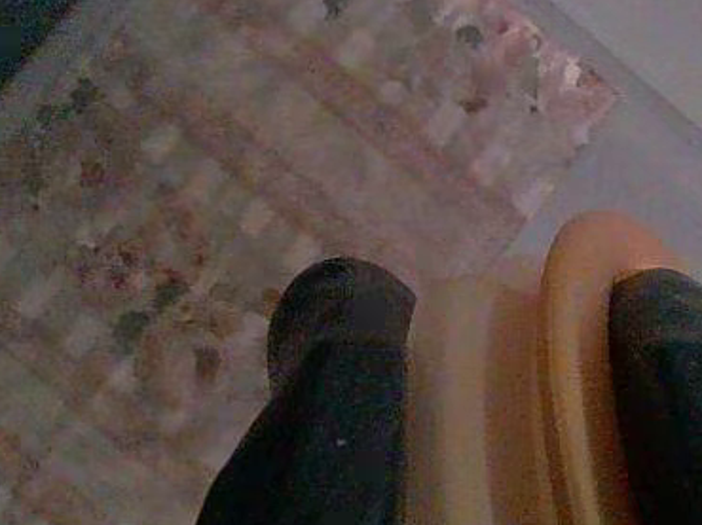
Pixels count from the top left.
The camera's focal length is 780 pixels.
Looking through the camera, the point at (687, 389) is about 64 millimeters away.
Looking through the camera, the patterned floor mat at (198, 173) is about 681 millimeters away.
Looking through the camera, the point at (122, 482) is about 694 millimeters away.
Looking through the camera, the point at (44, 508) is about 705 millimeters away.
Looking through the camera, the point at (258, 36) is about 672 millimeters away.
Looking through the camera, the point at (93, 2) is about 692 millimeters away.
